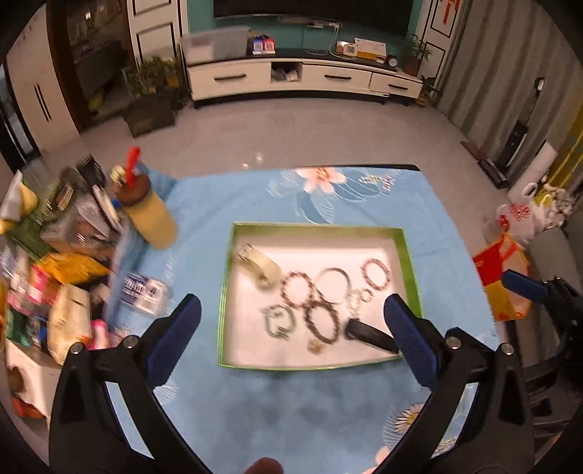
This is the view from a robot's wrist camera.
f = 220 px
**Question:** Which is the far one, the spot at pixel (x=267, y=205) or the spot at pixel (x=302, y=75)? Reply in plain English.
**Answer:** It's the spot at pixel (x=302, y=75).

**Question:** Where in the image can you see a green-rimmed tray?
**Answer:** (x=317, y=227)

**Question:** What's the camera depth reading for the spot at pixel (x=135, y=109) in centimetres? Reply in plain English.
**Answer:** Around 112.9 centimetres.

